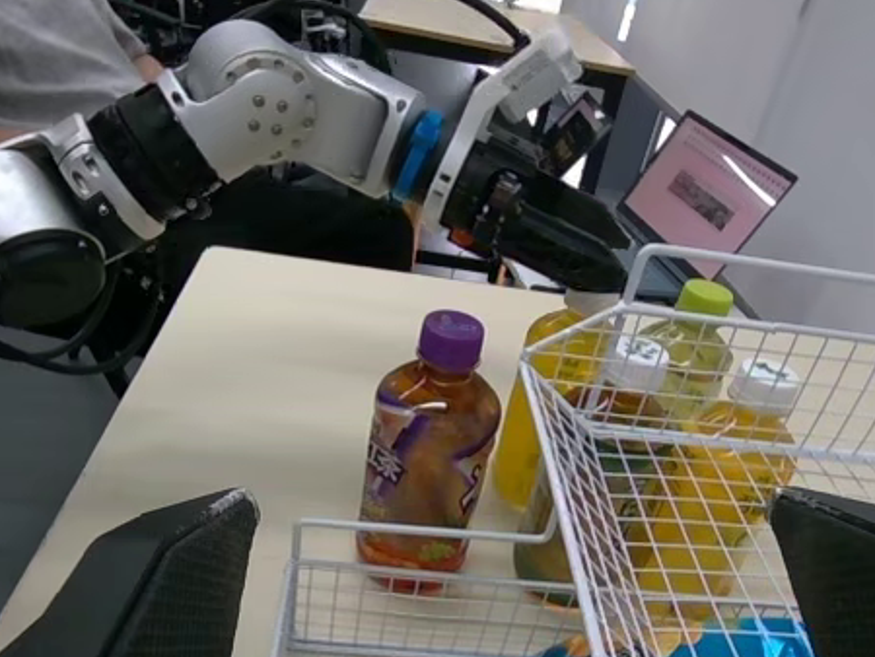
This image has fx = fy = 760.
[request] Would 'it's to the right of the white cap at [765, 387]' be a correct hint for locating the yellow bottle at [570, 368] in this photo? Answer in JSON.
[reply] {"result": "no"}
[request] Turned a quarter turn clockwise, would the yellow bottle at [570, 368] sit above the white cap at [765, 387] in the picture? Answer in JSON.
[reply] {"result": "yes"}
